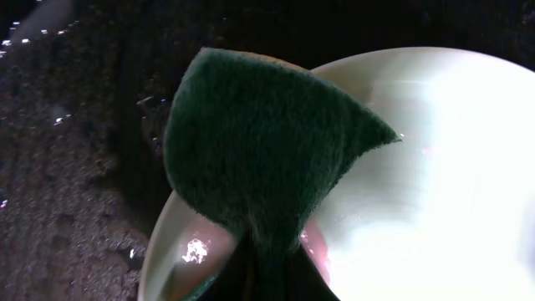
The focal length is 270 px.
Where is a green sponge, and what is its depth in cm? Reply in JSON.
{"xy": [260, 159], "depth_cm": 8.0}
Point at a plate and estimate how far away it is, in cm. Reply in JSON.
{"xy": [435, 167], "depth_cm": 10.5}
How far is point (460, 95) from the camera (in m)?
0.098
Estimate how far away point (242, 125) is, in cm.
8.1
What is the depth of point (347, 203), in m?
0.105
